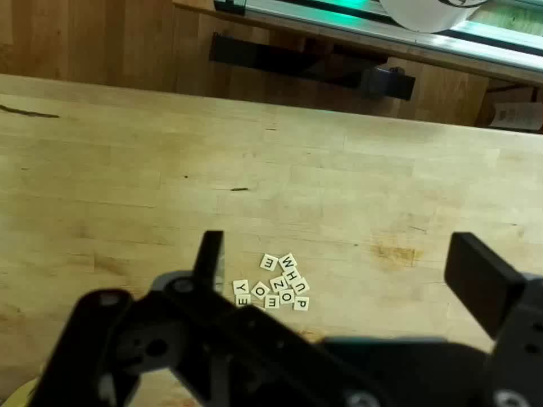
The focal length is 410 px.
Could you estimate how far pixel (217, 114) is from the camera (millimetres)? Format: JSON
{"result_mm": 483}
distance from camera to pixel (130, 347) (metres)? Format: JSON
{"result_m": 0.106}
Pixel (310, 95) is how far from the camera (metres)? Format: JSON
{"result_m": 1.241}
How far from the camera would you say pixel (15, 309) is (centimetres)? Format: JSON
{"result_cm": 51.6}
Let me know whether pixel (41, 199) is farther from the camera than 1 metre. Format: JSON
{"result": false}
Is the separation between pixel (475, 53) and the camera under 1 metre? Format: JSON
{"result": true}
